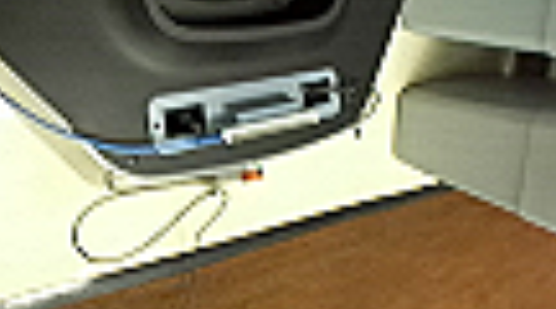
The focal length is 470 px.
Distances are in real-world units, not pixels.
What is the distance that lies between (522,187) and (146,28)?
2.528ft

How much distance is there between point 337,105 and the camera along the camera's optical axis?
1.787ft

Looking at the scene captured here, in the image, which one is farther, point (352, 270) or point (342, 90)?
point (352, 270)

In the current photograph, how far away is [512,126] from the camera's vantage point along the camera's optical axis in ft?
2.86

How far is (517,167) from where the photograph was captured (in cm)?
87.9

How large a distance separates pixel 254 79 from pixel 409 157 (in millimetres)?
712

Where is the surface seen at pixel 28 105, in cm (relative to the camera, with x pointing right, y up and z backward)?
(-22.1, 4.4, -42.0)

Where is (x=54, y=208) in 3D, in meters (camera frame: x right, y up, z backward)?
(-0.352, -0.085, -0.751)

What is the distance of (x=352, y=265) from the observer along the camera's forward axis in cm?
116.0

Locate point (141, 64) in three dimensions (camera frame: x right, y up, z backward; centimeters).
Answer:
(-12.0, 8.0, -41.3)

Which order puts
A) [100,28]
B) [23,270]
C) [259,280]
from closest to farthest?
[100,28]
[23,270]
[259,280]

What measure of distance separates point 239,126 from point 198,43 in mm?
85

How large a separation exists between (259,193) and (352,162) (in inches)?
9.77

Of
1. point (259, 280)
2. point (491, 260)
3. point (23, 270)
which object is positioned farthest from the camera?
point (491, 260)

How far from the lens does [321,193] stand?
105.0 cm

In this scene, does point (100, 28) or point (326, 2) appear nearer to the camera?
point (100, 28)

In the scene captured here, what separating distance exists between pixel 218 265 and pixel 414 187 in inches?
22.76

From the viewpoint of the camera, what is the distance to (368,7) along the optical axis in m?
0.55

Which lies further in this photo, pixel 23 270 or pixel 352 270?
pixel 352 270

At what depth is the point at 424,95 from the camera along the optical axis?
1040mm

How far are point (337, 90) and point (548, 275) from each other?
1.69 metres

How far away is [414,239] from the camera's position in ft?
4.20

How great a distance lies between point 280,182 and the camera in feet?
3.21
